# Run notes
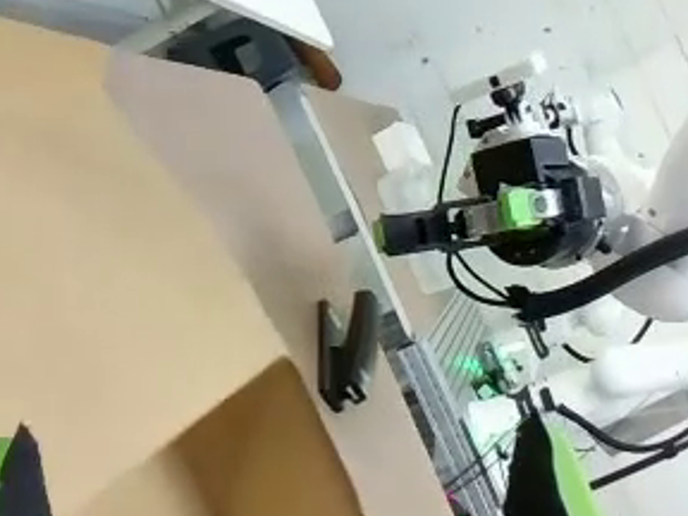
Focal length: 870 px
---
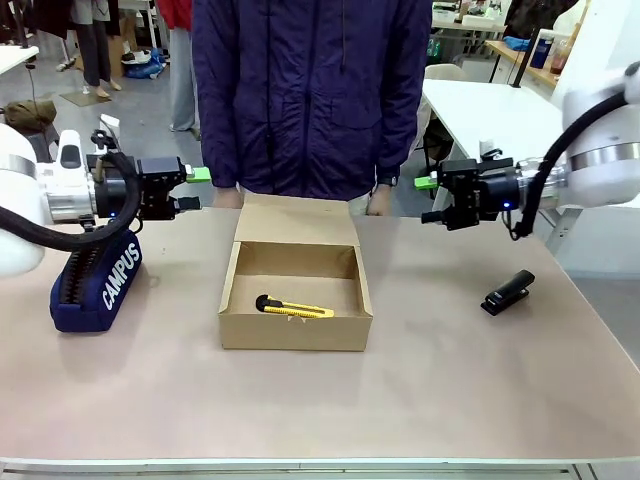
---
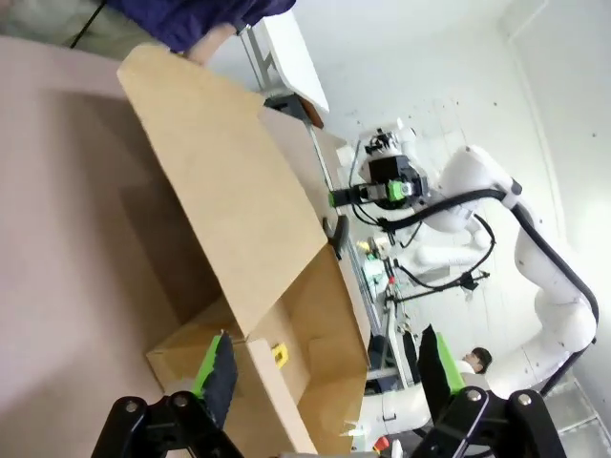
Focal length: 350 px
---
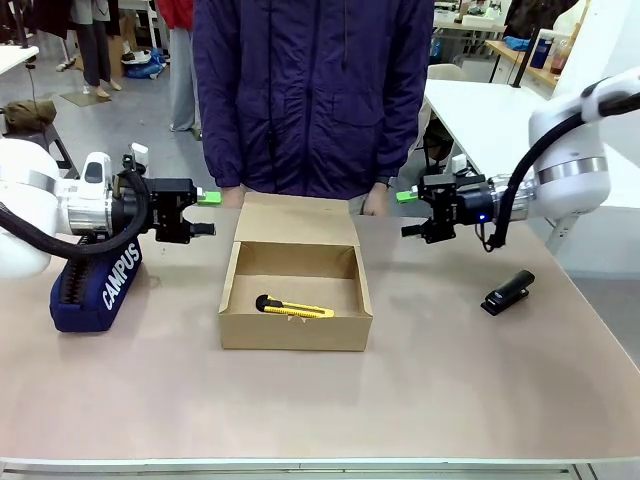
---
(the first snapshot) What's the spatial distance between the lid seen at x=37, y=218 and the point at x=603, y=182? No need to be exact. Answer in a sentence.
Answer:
Measured point to point, the lid seen at x=37, y=218 and the point at x=603, y=182 are 0.5 m apart.
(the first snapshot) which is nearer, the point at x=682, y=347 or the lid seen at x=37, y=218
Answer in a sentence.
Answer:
Between the point at x=682, y=347 and the lid seen at x=37, y=218, the one that comes first in depth is the lid seen at x=37, y=218.
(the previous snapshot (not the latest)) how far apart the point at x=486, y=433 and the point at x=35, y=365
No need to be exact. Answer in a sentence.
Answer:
distance from the point at x=486, y=433 to the point at x=35, y=365 is roughly 0.2 m
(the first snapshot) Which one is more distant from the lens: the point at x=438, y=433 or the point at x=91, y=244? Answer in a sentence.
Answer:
Depth comparison of the point at x=438, y=433 and the point at x=91, y=244: the farther is the point at x=438, y=433.
